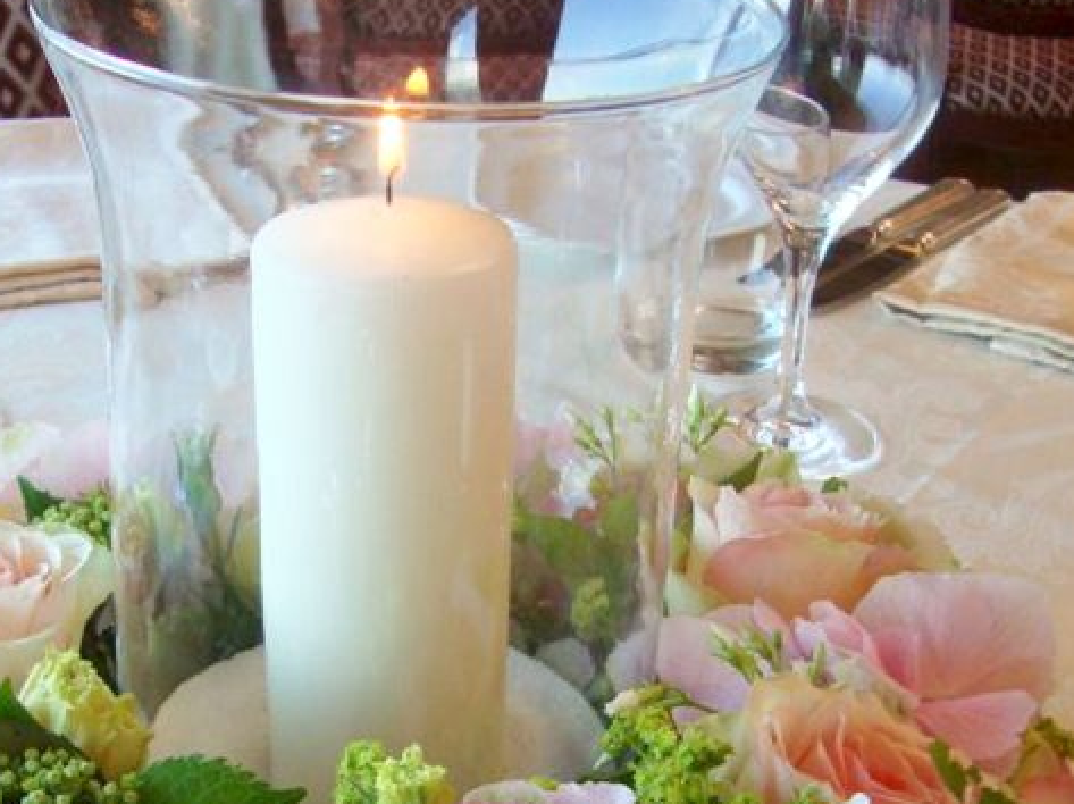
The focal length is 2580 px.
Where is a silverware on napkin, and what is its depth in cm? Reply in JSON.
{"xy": [907, 239], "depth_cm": 110.1}
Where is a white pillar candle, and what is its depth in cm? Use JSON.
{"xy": [384, 482], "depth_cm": 65.3}
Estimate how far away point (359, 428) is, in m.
0.648
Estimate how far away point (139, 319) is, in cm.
68.3
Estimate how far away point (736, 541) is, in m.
0.732
